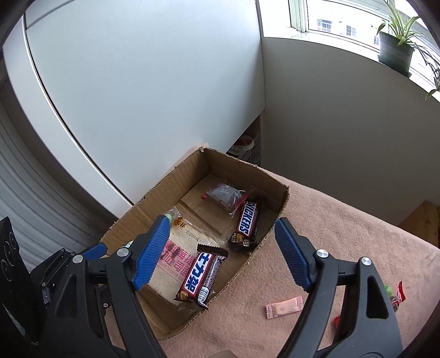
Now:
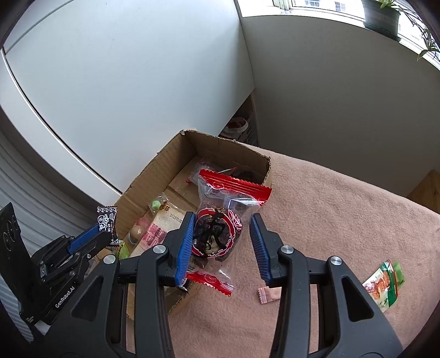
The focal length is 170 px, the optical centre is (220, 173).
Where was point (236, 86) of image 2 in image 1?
[249, 105]
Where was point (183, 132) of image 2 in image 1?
[202, 149]
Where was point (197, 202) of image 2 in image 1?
[211, 220]
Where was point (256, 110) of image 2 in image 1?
[263, 130]
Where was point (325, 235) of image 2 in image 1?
hidden
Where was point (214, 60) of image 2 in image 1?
[233, 77]
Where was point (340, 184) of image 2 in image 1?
[344, 213]
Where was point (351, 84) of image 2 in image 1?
[358, 115]
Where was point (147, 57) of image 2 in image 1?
[172, 66]
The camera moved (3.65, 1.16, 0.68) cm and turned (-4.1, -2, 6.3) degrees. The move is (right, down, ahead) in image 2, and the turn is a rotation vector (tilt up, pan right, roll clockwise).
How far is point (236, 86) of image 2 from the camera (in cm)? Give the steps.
Same point in image 1: (249, 105)
Lens distortion: too large to triangulate
Estimated depth ≈ 53.8 cm
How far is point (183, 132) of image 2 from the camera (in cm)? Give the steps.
Same point in image 1: (202, 149)
Lens distortion: small
Without the rotation = (202, 149) rotated by (4.1, 2, -6.3) degrees = (205, 138)
Disparity in x = 205 − 183 = 22 px
Pixels from centre = 205 − 220 = -15 px
Depth = (focal length × move right − pixels from centre × move ahead) / disparity = (170 × 3.65 − (-15) × 0.68) / 22 = (620.5 − (-10.2)) / 22 = 630.7 / 22 = 28.7 cm
